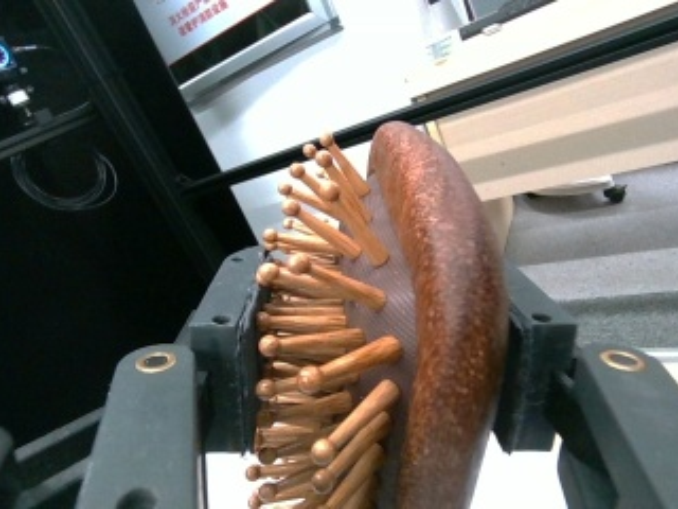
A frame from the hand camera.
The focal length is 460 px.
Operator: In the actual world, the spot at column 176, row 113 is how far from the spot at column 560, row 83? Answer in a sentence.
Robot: As the crow flies, the spot at column 176, row 113 to the spot at column 560, row 83 is 1.00 m.
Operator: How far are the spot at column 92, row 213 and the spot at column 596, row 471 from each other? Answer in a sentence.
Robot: As the crow flies, the spot at column 92, row 213 to the spot at column 596, row 471 is 1.46 m.
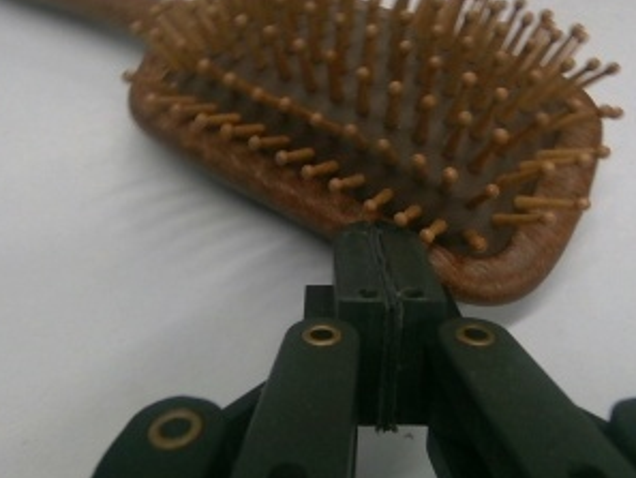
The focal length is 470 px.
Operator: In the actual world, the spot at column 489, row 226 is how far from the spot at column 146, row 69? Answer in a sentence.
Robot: As the crow flies, the spot at column 489, row 226 to the spot at column 146, row 69 is 0.09 m.
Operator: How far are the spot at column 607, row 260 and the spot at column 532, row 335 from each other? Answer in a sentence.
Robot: As the crow flies, the spot at column 607, row 260 to the spot at column 532, row 335 is 0.03 m.
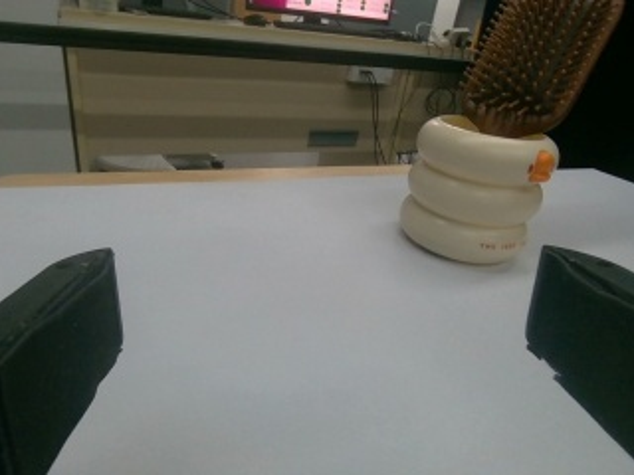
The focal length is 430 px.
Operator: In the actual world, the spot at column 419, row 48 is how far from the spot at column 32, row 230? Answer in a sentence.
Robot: As the crow flies, the spot at column 419, row 48 to the spot at column 32, row 230 is 1.50 m.
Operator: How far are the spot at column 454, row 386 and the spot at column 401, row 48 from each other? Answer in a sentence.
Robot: As the crow flies, the spot at column 454, row 386 to the spot at column 401, row 48 is 1.48 m.
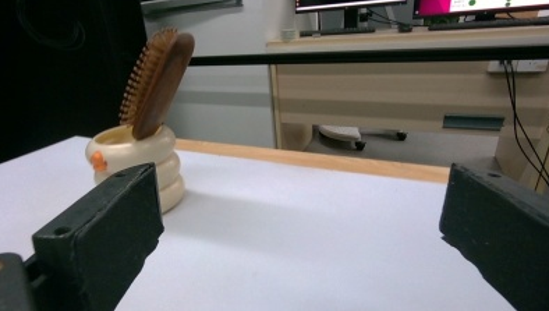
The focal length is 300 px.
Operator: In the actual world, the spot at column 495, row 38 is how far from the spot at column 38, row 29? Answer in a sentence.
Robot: As the crow flies, the spot at column 495, row 38 to the spot at column 38, row 29 is 1.84 m.
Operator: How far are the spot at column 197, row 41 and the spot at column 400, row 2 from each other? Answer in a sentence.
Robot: As the crow flies, the spot at column 197, row 41 to the spot at column 400, row 2 is 1.05 m.
